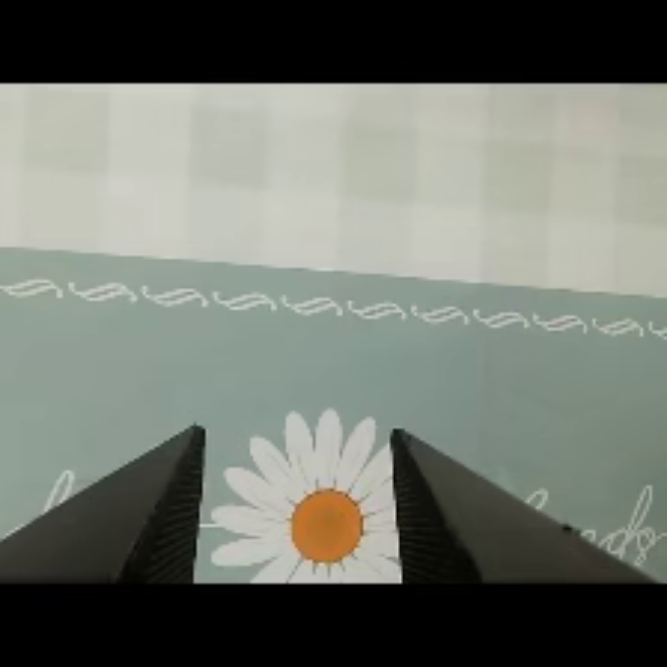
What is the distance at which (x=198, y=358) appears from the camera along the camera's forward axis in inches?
14.27

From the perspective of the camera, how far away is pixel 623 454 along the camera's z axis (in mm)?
406

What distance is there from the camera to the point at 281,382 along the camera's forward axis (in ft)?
1.21

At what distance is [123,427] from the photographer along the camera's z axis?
356 millimetres

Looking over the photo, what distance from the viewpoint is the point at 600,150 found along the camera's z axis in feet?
1.32

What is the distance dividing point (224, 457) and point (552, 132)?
9.95 inches

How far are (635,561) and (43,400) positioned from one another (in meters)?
0.34

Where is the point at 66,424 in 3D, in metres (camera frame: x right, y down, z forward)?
(-0.120, 0.039, 0.351)

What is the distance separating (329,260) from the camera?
0.38m

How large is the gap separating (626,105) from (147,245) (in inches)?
11.01

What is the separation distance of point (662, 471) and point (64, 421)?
33.0 cm

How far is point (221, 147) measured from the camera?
36.5 centimetres

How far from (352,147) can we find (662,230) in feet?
0.61

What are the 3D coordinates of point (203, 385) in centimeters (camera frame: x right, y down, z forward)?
(-5.4, 2.1, 36.3)

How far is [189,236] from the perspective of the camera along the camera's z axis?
362mm

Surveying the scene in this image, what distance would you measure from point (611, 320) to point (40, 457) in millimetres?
316

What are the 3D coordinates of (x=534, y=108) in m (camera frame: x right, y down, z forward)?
(0.124, -0.131, 0.396)

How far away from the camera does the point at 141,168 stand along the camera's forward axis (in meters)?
0.36
